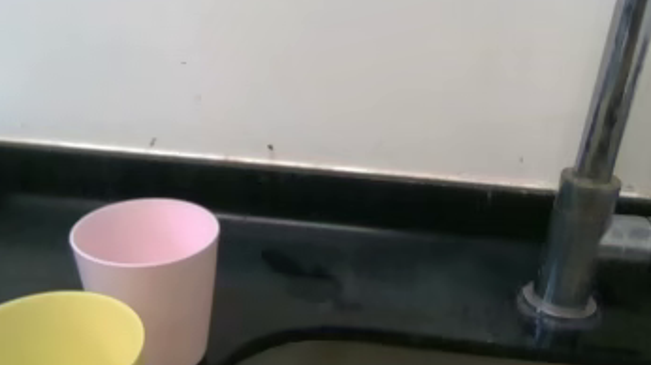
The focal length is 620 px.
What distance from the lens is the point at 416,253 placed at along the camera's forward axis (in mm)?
486

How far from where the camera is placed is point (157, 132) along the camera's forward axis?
0.52m

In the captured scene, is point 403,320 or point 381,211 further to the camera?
point 381,211

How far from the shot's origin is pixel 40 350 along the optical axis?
0.894 ft

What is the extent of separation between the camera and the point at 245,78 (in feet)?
1.63

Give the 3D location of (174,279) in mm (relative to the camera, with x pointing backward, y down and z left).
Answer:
(-310, 50, 77)

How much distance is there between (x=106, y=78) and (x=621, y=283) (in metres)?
0.43

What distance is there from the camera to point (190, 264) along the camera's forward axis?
1.027 ft

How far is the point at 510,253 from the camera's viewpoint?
49.0 centimetres

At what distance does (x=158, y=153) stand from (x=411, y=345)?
10.59 inches

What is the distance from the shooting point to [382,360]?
38.3cm

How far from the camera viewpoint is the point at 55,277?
43.5 centimetres

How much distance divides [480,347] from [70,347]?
241mm

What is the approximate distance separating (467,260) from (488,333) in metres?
0.09

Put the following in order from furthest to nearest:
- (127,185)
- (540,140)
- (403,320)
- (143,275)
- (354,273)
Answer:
1. (127,185)
2. (540,140)
3. (354,273)
4. (403,320)
5. (143,275)

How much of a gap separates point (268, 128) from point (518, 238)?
8.79 inches

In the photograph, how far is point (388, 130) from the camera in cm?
50.1

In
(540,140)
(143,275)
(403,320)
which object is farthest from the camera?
(540,140)

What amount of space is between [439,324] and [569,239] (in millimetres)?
99

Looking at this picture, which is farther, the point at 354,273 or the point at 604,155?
the point at 354,273

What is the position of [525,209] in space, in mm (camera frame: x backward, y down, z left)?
(-494, 22, -160)

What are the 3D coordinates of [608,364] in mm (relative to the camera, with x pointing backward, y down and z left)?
(-377, 113, -176)

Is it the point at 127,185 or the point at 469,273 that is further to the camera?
the point at 127,185
